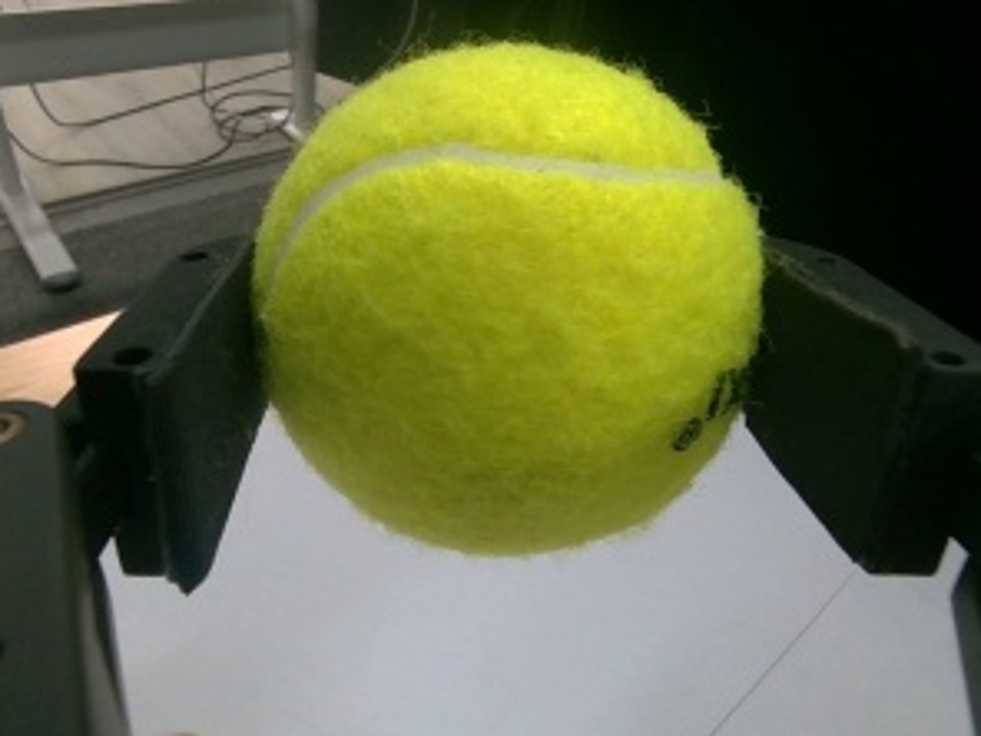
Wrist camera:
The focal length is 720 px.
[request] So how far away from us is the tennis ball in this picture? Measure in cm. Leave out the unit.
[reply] 8.1
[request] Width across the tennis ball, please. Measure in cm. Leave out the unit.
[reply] 6.8
